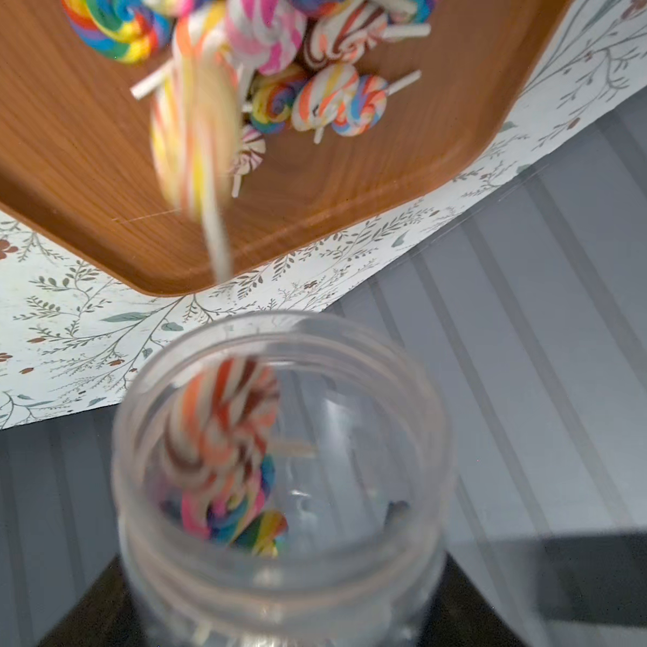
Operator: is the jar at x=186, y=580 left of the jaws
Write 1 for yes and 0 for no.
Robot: 1
